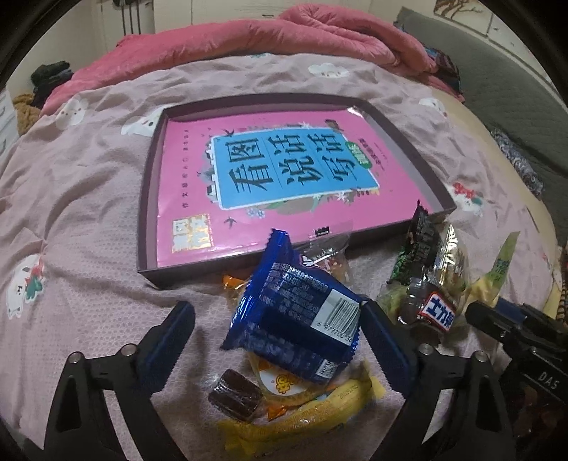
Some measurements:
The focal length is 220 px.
What is the direct line distance between point (441, 190) and the tray at (149, 220)? Reply in plain English. -> Between point (441, 190) and the tray at (149, 220), the distance is 30 cm.
Do you see a small brown sweet anywhere? (Y/N) -> Y.
What's the depth of point (203, 103) in this frame? Reply in plain English. -> The camera is separated from point (203, 103) by 23 cm.
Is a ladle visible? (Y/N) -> N.
